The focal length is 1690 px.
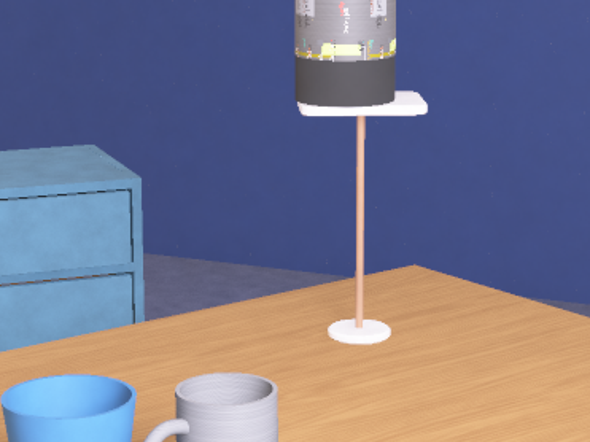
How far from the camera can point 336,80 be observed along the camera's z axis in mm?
1447

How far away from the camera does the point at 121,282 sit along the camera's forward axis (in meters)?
2.403

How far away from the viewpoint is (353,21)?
1435 mm

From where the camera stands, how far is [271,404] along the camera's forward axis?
3.571ft

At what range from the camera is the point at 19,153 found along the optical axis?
257.1cm

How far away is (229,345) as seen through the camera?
4.976 ft

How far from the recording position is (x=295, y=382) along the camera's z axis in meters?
1.419
